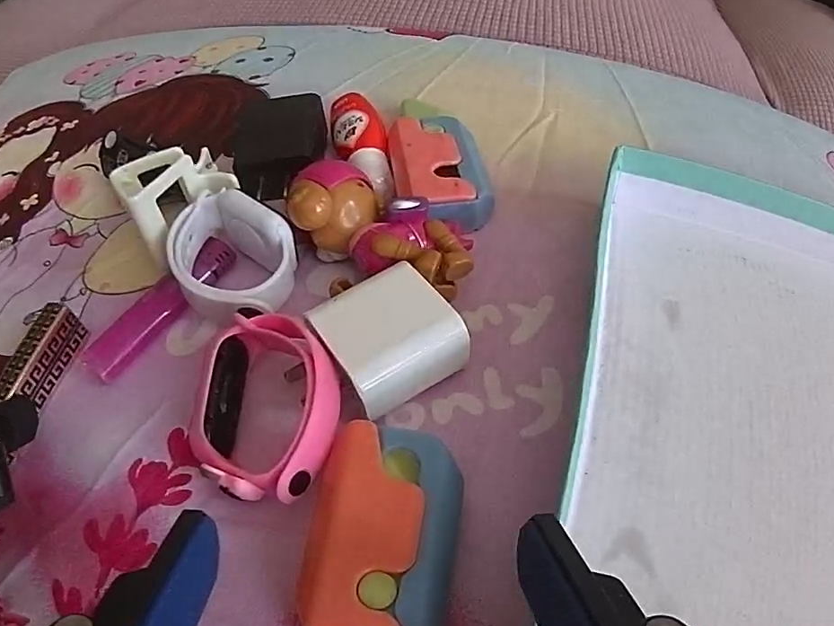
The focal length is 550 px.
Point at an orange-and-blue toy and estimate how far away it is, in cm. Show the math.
Position in the image: (381, 549)
Endpoints: (308, 533), (455, 559)
Size in the image = sqrt((455 - 308)**2 + (559 - 533)**2) = 149 px
Real size ~ 4.1 cm
Depth = focal length * real size / size in the image = 550 * 4.1 / 149 = 15.1 cm
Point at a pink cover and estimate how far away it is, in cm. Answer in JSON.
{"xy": [354, 1], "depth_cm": 42.9}
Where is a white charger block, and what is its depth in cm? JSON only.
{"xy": [390, 338], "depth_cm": 17.7}
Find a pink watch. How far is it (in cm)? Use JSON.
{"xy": [255, 409], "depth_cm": 19.2}
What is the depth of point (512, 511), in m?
0.163
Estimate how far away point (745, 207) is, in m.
0.196
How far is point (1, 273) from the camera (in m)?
0.259
